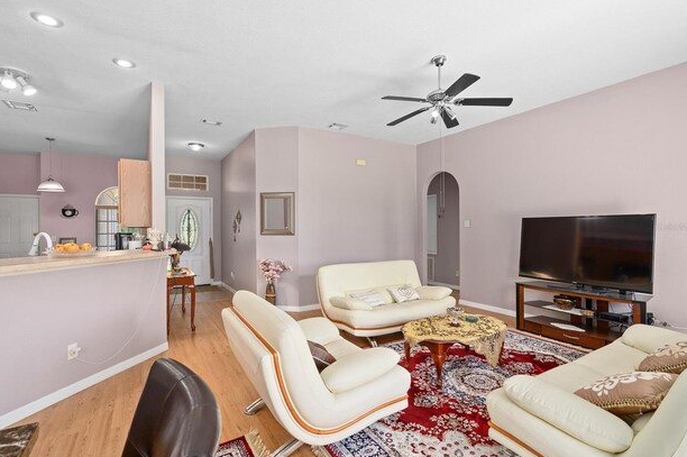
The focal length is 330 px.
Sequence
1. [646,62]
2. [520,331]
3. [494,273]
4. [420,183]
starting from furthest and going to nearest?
[420,183]
[494,273]
[520,331]
[646,62]

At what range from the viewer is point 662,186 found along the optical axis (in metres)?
3.51

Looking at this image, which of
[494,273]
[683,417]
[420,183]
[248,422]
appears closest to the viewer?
[683,417]

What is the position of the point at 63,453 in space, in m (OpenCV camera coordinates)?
(-1.65, 1.32, 1.93)

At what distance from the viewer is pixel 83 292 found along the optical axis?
2.73 meters

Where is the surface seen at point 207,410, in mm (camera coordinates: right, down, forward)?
(-295, 393, 715)

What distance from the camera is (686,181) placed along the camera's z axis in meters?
3.36

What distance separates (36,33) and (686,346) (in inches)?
194

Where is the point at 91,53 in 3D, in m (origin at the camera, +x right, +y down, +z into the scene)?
(-2.28, -1.58, 2.96)

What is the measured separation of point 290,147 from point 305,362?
13.5 ft

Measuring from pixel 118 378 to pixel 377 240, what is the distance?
4236mm

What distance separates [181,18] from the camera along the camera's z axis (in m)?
2.50

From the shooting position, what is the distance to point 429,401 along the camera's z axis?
8.17 feet

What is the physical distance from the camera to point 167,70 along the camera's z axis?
3305 millimetres

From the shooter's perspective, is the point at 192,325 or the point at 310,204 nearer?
the point at 192,325

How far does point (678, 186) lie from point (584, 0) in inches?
90.0

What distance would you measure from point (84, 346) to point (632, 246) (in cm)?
521

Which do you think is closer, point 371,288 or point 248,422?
point 248,422

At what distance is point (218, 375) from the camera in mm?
2964

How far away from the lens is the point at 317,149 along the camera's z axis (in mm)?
5393

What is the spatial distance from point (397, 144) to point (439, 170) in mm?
934

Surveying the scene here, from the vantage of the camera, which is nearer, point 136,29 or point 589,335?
point 136,29

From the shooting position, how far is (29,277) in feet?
7.72
